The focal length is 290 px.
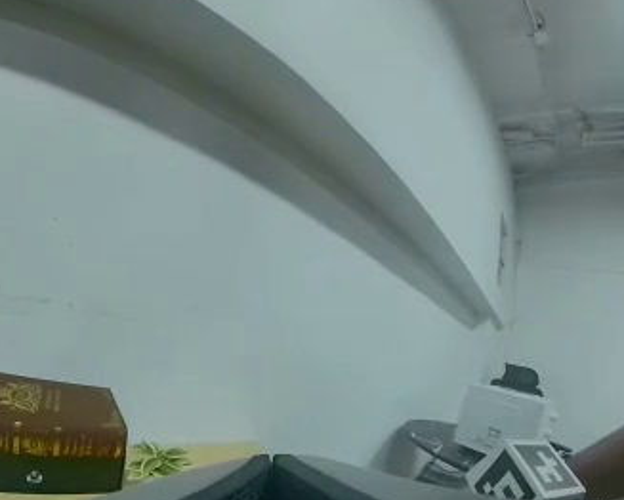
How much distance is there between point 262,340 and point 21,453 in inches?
20.03

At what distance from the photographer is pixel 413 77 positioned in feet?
3.18

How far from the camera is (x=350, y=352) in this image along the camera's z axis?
89.4 centimetres

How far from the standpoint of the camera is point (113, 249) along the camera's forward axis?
413 millimetres

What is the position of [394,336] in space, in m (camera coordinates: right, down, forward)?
(0.338, 0.338, 1.119)

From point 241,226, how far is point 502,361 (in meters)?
2.99

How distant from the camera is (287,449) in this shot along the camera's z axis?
678 millimetres

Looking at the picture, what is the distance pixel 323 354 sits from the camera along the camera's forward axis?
2.607 feet

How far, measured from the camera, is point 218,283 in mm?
558

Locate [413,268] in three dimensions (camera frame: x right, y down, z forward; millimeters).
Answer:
(439, 69, 1252)

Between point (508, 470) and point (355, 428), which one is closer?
point (508, 470)

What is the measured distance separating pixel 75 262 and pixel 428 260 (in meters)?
1.36

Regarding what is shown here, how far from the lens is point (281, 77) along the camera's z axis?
540mm

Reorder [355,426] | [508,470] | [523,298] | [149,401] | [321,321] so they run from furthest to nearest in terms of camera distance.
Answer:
1. [523,298]
2. [355,426]
3. [321,321]
4. [149,401]
5. [508,470]

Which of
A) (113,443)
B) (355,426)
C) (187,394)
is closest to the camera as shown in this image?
(113,443)

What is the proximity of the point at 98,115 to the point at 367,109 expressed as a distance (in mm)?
575

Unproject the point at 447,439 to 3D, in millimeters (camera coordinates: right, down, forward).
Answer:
(600, 753, 1000)

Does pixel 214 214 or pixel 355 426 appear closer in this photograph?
pixel 214 214

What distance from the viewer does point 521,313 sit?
2553 millimetres

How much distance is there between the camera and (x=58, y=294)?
33.8 cm

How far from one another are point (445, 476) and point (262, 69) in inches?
88.62

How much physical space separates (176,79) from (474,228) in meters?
1.46

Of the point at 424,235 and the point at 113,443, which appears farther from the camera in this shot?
the point at 424,235
